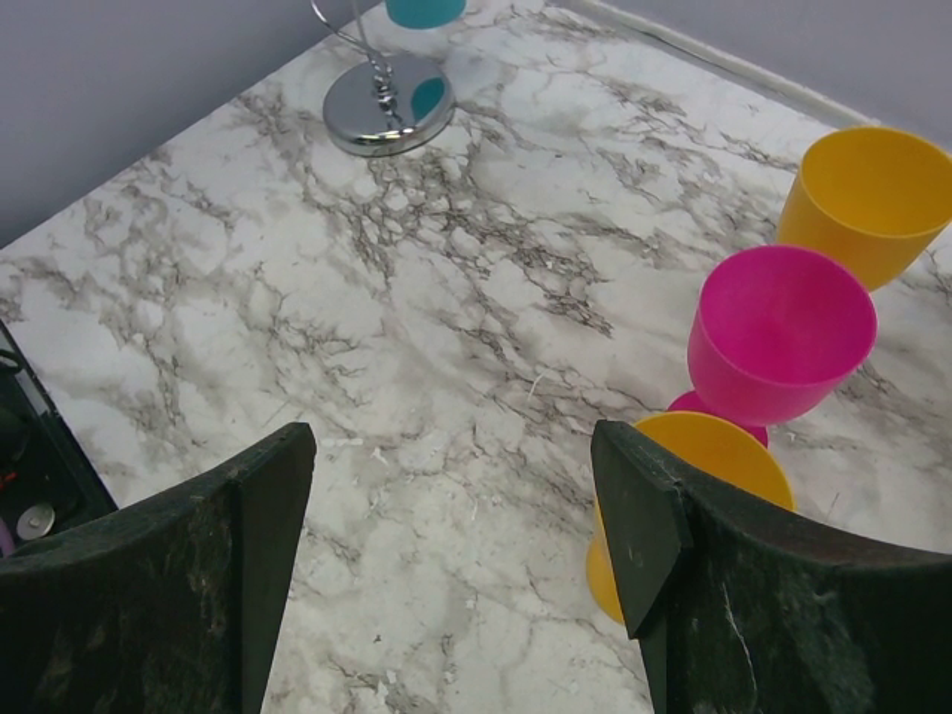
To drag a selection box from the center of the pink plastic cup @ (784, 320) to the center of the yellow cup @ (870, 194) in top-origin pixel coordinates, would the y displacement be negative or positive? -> negative
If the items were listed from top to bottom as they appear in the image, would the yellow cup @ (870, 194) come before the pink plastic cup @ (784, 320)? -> yes
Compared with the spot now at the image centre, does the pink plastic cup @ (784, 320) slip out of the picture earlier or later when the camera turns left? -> earlier
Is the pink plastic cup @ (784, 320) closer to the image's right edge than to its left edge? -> yes
